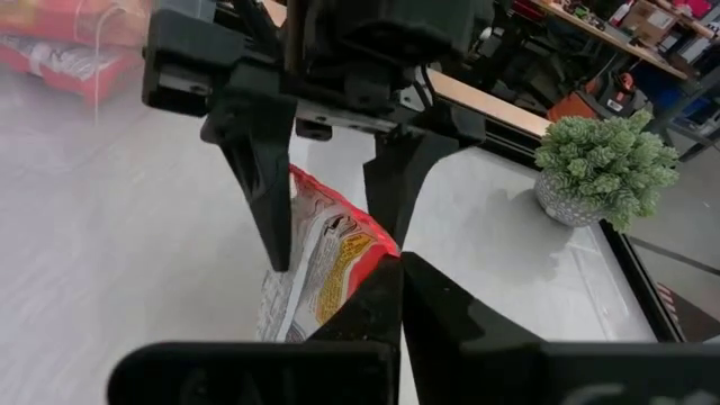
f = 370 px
What distance is the point at [333, 340] from the camera at? [millimeters]

approx. 58 mm

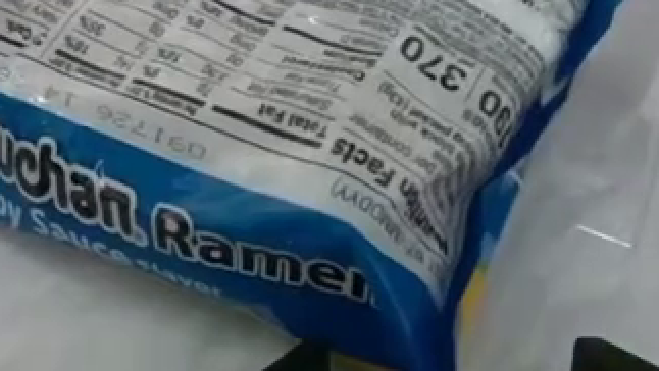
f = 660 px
What distance is the point at [482, 243] from the camera at? [millimeters]

approx. 99 mm

